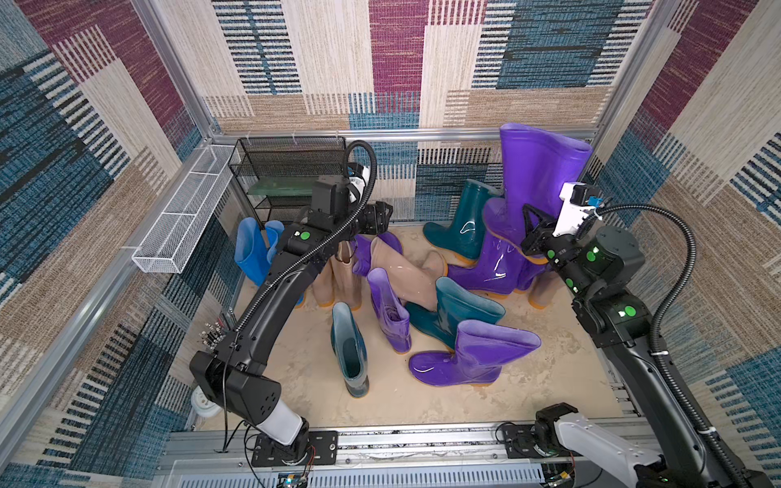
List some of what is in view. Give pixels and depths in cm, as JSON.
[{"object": "teal rain boot", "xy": [457, 303], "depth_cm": 71.2}, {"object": "purple rain boot front", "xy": [496, 341], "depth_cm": 63.7}]
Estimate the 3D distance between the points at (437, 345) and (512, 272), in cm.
32.4
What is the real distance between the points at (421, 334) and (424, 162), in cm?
57.4
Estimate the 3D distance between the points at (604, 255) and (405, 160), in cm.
75.4
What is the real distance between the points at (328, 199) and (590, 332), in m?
0.461
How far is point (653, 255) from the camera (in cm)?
79.1
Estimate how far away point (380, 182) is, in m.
1.129
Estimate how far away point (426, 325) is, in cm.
90.1
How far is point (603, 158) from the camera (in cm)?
97.1
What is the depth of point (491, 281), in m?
0.982
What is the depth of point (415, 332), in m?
0.936
